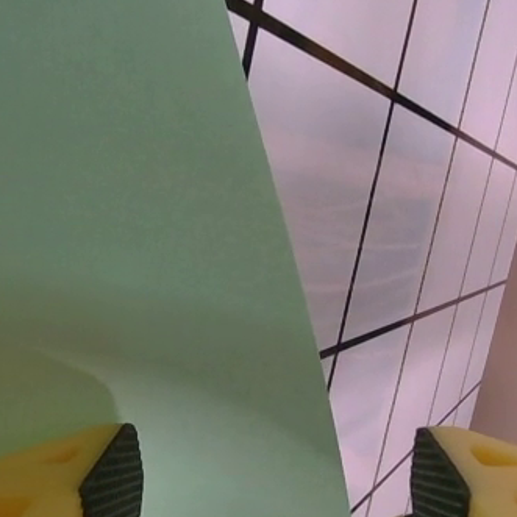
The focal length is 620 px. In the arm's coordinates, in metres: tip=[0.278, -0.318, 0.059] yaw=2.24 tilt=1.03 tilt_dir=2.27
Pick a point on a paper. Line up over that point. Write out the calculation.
Paper: at (5, 163)
Where the gripper would land: (61, 357)
Offset right in the picture ≈ -0.002 m
Offset up in the picture ≈ 0.039 m
Picture right, in the arm's axes = (cos(yaw), sin(yaw)) = (cos(2.24), sin(2.24)) = (-0.620, 0.784)
Picture up, in the arm's axes = (-sin(yaw), cos(yaw)) = (-0.784, -0.620)
Move = offset right * picture right + offset up * picture up = -0.002 * (-0.620, 0.784) + 0.039 * (-0.784, -0.620) = (-0.029, -0.026) m
Target = tip + move = (0.278, -0.318) + (-0.029, -0.026) = (0.249, -0.344) m
Distance to move = sqrt((-0.029)^2 + (-0.026)^2) = 0.039 m
Already lined up (within 0.02 m)? 0.039 >= 0.02, so no
